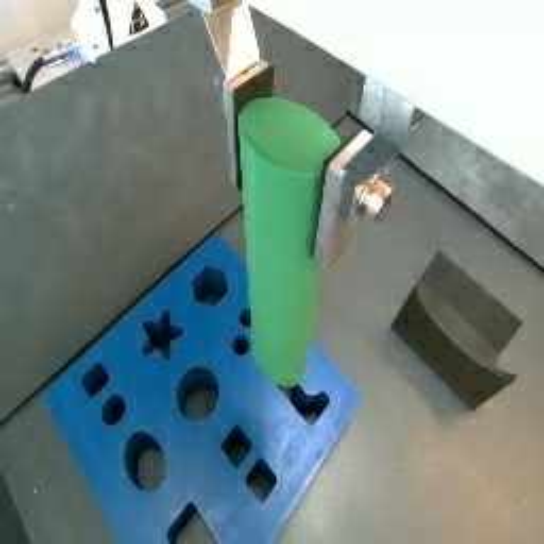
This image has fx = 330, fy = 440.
Can you tell how far the long bright green peg seen at (277, 266) is from the camera? In centimetres, please. Digits only. 15.6
Is the blue block seen at (151, 415) nearer to the point the photo was taken from than the point at (515, 355)? Reply YES or NO. YES.
Find the depth of the point at (69, 81). In centimetres, please. Digits only. 36.6
How much farther than the point at (506, 368) is the point at (398, 228) from the camera? In centimetres, please. Digits only. 9.4
distance camera the point at (13, 430)
In centimetres, please. Digits only. 35.6
